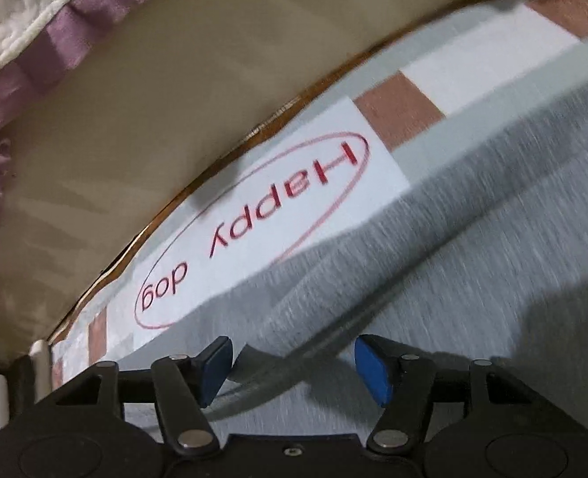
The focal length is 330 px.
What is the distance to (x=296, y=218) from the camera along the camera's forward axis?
0.704 feet

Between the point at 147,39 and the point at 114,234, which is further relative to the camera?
the point at 114,234

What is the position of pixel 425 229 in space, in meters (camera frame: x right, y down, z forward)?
(0.062, -0.005, 0.147)

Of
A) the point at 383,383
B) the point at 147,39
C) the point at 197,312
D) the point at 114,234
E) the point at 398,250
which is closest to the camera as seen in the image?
the point at 383,383

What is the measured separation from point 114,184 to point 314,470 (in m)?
0.30

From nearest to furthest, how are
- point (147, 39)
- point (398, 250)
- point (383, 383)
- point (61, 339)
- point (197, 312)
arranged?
1. point (383, 383)
2. point (398, 250)
3. point (147, 39)
4. point (197, 312)
5. point (61, 339)

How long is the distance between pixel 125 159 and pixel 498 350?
293 mm

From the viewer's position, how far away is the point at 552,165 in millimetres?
126

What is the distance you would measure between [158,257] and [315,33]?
0.803 feet

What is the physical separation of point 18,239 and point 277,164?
0.31 metres

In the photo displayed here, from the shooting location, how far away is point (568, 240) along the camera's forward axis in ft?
0.36

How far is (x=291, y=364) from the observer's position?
0.14 m

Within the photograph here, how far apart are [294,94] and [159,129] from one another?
11.3cm

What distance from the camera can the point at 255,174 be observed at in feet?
0.85

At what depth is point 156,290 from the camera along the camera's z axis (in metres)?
0.29

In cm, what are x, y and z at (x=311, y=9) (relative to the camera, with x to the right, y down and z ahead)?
(1.3, -16.3, 19.1)

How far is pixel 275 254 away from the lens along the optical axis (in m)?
0.21

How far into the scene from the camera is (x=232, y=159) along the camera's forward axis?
11.21 inches

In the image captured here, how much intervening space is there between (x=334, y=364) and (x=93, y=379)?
0.330ft

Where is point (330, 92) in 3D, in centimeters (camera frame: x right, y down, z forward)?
(2.9, -11.7, 24.3)

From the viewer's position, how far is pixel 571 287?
0.10 meters

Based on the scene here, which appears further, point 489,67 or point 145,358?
point 145,358

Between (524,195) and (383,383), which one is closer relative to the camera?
(383,383)
